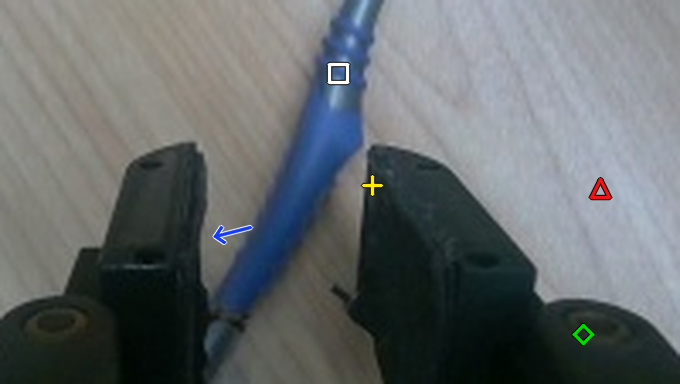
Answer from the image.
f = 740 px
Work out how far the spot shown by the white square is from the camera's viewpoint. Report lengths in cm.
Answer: About 12.1 cm.
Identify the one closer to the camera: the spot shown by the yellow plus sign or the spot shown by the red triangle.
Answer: Looks like the spot shown by the yellow plus sign.
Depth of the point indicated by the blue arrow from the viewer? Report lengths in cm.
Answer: It's about 13.0 cm away.
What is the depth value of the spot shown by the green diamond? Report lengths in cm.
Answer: About 7.4 cm from the camera.
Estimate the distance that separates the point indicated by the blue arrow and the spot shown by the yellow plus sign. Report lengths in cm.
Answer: I get 3.5 cm.
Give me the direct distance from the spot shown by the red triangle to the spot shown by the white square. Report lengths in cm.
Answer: It's about 4.9 cm.
